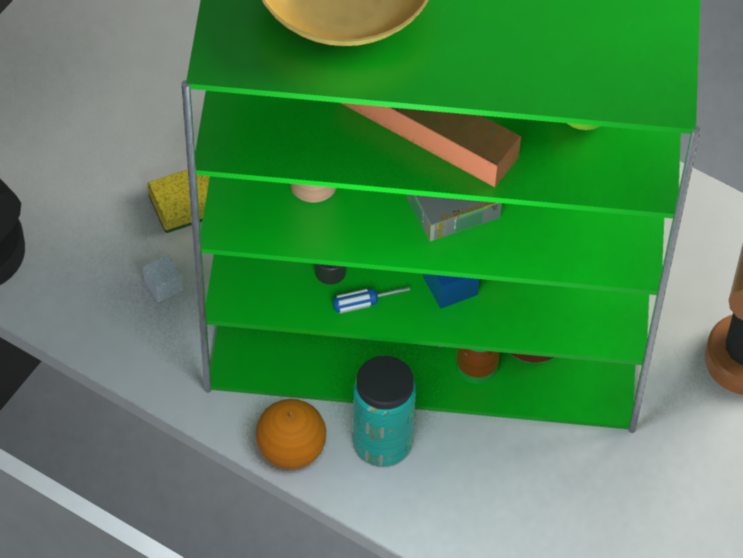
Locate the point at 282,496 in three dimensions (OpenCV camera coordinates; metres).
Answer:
(-0.106, 0.257, 2.931)

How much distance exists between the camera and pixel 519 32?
252.8 centimetres

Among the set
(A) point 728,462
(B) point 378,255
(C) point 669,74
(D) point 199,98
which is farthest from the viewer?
(D) point 199,98

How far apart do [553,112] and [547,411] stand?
1.949ft

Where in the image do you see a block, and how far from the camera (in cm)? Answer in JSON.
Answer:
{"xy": [162, 278], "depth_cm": 303.1}

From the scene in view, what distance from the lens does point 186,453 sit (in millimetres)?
3892

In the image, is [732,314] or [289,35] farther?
[732,314]

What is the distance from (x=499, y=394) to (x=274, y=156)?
1.701 ft

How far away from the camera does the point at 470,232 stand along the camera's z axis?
2.750 meters

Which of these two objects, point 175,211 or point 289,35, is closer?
point 289,35

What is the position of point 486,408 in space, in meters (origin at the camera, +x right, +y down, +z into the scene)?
(0.138, 0.156, 2.970)

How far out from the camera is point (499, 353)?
9.884 feet

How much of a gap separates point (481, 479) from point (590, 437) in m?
0.144

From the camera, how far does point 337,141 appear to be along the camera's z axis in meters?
2.632

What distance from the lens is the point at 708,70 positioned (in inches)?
170.45

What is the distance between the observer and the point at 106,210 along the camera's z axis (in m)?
3.128

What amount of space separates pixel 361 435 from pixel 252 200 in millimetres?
320

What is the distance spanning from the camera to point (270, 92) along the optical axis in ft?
8.146
